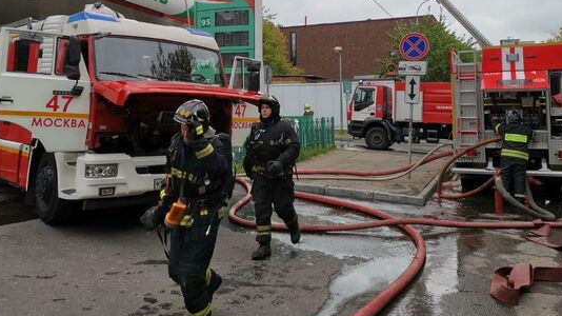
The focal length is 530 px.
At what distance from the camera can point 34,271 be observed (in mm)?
4953

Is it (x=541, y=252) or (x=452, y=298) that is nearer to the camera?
(x=452, y=298)

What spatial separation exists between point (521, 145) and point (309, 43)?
46.5 m

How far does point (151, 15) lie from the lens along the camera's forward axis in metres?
9.58

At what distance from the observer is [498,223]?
668cm

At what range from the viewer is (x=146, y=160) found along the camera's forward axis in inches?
240

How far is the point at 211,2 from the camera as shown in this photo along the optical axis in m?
13.6

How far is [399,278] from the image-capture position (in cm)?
456

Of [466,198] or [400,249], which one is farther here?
[466,198]

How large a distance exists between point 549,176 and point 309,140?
27.0 feet

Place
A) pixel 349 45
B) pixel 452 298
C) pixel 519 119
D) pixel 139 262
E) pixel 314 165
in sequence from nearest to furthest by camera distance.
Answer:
pixel 452 298
pixel 139 262
pixel 519 119
pixel 314 165
pixel 349 45

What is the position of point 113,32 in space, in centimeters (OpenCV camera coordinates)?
(-206, -154, 641)

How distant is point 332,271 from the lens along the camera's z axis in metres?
5.14

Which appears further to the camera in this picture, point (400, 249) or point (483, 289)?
point (400, 249)

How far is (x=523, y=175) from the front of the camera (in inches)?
314

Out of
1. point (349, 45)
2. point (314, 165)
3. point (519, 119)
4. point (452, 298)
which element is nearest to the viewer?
point (452, 298)

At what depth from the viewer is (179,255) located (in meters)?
3.65

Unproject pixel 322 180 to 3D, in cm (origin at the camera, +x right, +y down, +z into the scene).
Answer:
(82, 44, 1037)

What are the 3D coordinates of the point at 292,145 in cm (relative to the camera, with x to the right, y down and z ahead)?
(12, -13, 550)

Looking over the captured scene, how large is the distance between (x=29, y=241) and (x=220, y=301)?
2.82m

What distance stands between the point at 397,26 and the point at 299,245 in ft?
117

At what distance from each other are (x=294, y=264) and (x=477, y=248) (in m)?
2.21

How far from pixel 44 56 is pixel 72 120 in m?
0.89
